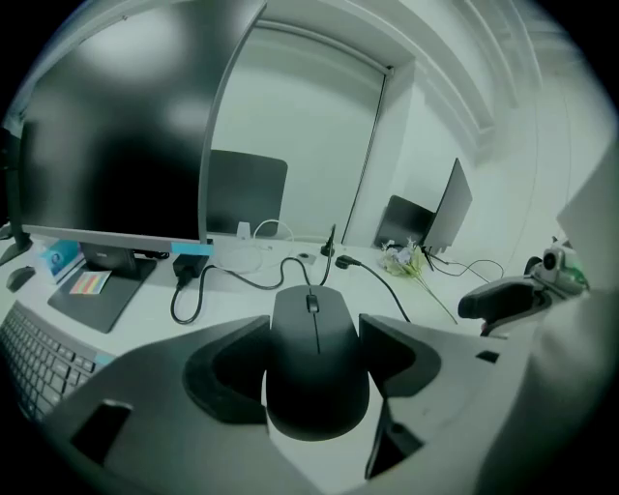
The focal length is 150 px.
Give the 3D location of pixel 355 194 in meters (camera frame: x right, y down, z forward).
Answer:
(0.244, -0.288, 0.772)

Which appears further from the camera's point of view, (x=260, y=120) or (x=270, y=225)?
(x=260, y=120)

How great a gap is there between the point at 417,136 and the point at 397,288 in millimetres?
684

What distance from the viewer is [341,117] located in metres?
0.565

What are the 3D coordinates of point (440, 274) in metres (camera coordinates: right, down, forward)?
(0.606, 0.132, 0.549)

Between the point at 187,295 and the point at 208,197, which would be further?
the point at 208,197

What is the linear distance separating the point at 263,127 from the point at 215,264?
1.953 ft

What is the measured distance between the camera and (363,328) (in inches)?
3.46

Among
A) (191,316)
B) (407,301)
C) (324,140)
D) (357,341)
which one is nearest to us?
(357,341)

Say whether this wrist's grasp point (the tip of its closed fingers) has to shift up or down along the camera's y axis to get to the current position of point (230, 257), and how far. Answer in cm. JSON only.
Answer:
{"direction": "up", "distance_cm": 2.5}

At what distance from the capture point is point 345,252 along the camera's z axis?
0.456 m

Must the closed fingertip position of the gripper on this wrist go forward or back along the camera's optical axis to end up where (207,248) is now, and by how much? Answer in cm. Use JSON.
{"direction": "forward", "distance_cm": 2.3}

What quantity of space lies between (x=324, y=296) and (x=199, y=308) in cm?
19.0

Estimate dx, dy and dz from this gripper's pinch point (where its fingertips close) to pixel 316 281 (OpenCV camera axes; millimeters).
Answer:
(3, 25, 203)

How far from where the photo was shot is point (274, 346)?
8.2 centimetres

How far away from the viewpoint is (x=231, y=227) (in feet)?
1.322

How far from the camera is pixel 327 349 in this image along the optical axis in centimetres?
7.8

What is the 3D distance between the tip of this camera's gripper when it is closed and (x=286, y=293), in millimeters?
32

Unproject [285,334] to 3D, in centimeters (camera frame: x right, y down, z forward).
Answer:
(-1.7, 5.8, 8.7)

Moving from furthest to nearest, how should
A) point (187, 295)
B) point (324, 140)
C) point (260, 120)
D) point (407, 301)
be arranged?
point (324, 140)
point (260, 120)
point (407, 301)
point (187, 295)

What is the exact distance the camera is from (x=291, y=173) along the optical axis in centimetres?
63.5

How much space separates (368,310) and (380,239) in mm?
421

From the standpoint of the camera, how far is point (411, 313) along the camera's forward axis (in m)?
0.283

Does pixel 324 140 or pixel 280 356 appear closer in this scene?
pixel 280 356

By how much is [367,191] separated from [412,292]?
54.8 cm

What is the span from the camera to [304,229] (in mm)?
778

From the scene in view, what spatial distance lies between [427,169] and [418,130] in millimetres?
223
